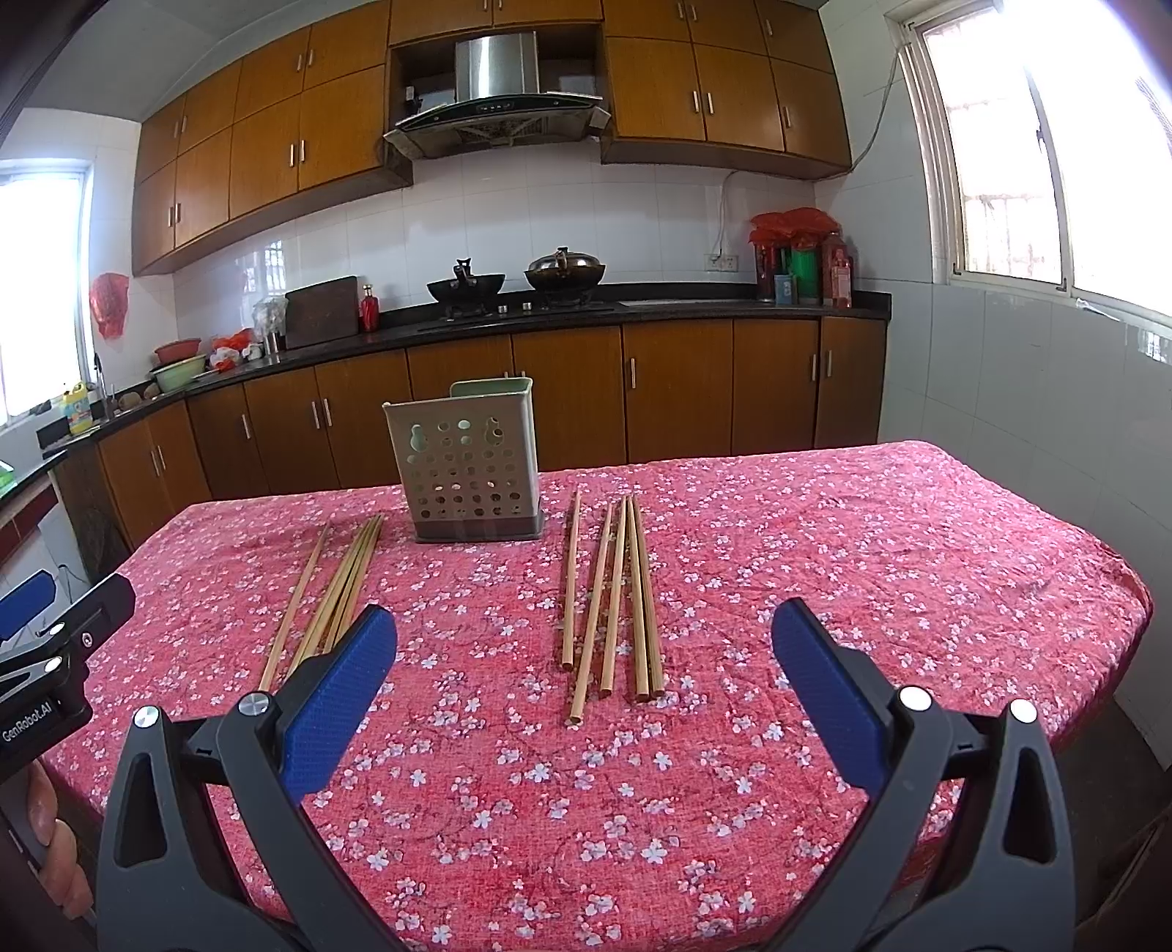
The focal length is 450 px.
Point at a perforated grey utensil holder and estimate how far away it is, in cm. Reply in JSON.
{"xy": [466, 451], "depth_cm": 38.1}
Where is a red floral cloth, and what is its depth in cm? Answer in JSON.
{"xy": [482, 821], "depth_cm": 16.7}
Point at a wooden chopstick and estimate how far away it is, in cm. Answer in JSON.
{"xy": [600, 563], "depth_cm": 36.3}
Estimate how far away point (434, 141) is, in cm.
140.0
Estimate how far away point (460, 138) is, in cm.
142.9
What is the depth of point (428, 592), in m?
0.342
